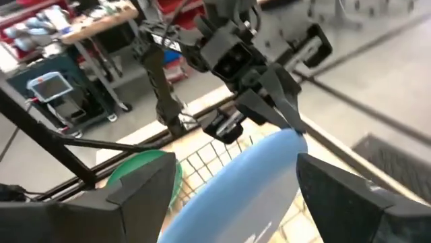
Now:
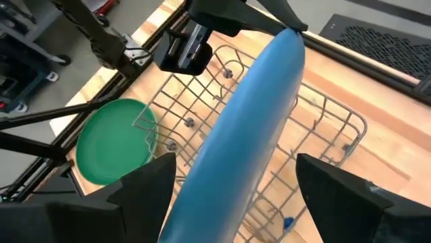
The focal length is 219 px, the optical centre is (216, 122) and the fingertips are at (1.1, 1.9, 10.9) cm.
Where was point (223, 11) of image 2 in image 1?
[255, 107]
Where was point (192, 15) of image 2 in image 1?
[236, 104]
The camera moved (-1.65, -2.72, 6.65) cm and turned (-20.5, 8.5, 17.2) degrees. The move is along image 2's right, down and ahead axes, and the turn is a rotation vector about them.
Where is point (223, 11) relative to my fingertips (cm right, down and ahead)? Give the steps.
Same point in image 1: (255, 107)
Lens distortion: small
Without the rotation = (255, 107) rotated by (20.5, -8.5, -17.2) degrees = (205, 17)
Shift in x = 205 - 223 = -18 px
Pixels from centre = 205 - 216 = -11 px
Depth = (focal length · move right - pixels from centre · move ahead) / shift = (219 · (-1.65) - (-11) · 6.65) / (-18) = (-361.35 - (-73.15)) / (-18) = -288.2 / (-18) = 16.0 cm
Right of the camera = (x - centre x) · depth / focal length = (223 - 216) · 16.0 / 219 = 0.5 cm
Down from the camera = (y - centre y) · depth / focal length = (11 - 122) · 16.0 / 219 = -8.1 cm
From the fingertips = (right, down, depth) - fingertips = (0.5, -8.1, 16.0) - (1.1, 1.9, 10.9) = (-0.6, -10.0, 5.1) cm
Between the fingers? no
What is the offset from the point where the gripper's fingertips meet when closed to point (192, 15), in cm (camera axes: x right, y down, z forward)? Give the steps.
Same point in image 1: (236, 104)
Lens distortion: small
Without the rotation = (236, 104) rotated by (20.5, -8.5, -17.2) degrees = (184, 19)
Shift in x = 184 - 192 = -8 px, too small to triangulate
Estimated depth ≈ 18.6 cm
Right of the camera = (x - centre x) · depth / focal length = (192 - 216) · 18.6 / 219 = -2.0 cm
Down from the camera = (y - centre y) · depth / focal length = (15 - 122) · 18.6 / 219 = -9.1 cm
From the fingertips = (right, down, depth) - fingertips = (-2.0, -9.1, 18.6) - (1.1, 1.9, 10.9) = (-3.1, -11.0, 7.7) cm
Between the fingers? no
